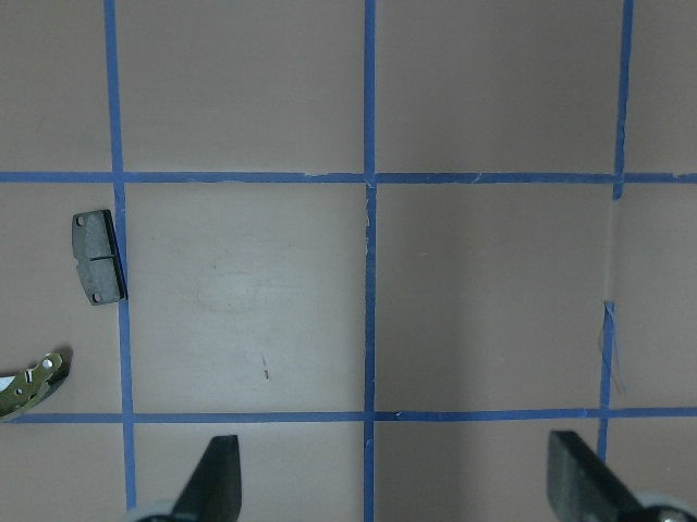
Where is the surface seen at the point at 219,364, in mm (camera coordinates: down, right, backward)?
(101, -131, -502)

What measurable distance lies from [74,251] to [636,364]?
56.7 cm

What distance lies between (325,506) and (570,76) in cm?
49.1

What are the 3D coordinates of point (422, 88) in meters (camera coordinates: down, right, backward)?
(-0.165, 0.067, -0.478)

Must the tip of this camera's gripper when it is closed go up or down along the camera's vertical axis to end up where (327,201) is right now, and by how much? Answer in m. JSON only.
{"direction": "up", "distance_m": 0.117}

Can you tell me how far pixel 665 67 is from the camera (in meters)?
0.482

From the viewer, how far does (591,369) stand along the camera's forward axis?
51.2cm

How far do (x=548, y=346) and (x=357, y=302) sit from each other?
0.197 m

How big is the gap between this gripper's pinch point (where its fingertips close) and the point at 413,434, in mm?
377

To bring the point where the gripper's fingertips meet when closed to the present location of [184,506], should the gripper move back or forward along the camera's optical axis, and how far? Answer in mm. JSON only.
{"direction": "back", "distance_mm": 50}

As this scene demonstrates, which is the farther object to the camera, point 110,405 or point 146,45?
point 110,405

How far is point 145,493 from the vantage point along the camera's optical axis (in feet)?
1.687

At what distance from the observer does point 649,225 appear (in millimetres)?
498

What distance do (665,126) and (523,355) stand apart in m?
0.262

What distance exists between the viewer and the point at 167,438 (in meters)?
0.509

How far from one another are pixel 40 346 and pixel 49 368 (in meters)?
0.029

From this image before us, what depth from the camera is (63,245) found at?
48.5 cm

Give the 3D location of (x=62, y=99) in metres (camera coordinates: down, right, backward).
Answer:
(-0.153, -0.270, -0.471)

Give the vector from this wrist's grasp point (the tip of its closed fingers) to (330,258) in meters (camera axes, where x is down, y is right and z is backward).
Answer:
(-0.062, -0.033, -0.333)

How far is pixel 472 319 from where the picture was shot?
503 millimetres

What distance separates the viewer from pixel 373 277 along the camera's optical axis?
0.496 metres

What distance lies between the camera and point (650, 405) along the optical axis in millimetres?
519

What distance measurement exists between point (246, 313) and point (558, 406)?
1.080 feet
